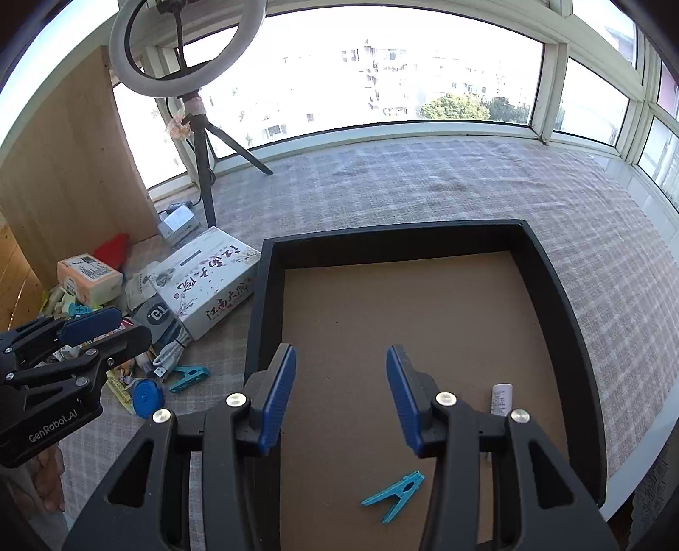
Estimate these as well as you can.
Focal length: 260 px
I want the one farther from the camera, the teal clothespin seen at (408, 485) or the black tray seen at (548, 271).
the black tray

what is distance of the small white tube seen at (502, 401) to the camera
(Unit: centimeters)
18.1 centimeters

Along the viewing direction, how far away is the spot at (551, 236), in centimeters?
30.4 centimeters

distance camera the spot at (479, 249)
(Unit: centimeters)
29.2 centimeters

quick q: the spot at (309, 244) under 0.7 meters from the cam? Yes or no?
yes

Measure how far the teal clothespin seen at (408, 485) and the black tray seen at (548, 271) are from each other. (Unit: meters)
0.254 meters

